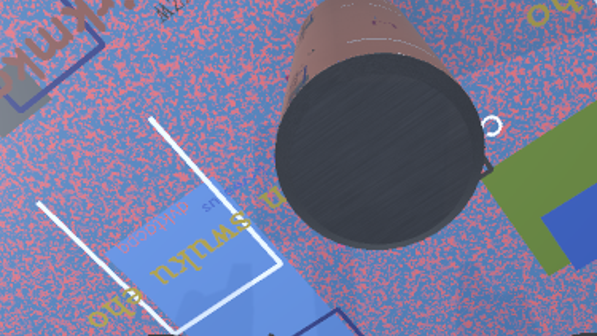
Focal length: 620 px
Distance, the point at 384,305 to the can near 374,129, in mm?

198 millimeters

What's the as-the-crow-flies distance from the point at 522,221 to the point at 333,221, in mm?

180 millimeters

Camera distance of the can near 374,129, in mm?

146 millimeters

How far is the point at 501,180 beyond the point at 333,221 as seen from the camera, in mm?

138 millimeters

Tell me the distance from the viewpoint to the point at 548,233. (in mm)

305 millimeters

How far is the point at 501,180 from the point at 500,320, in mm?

83 millimeters

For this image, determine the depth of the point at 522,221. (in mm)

302 millimeters

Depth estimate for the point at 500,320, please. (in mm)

326 millimeters

